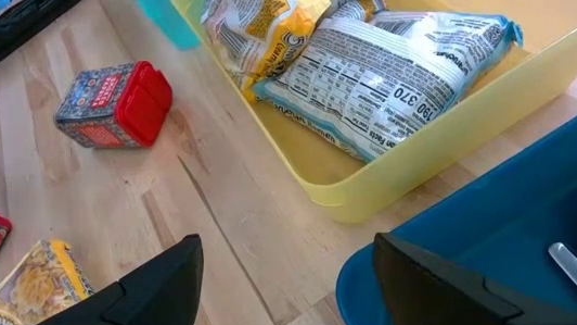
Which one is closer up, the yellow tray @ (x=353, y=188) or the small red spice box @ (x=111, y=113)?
yellow tray

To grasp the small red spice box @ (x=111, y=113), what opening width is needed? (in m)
0.096

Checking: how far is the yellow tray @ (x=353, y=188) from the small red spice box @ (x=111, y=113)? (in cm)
21.0

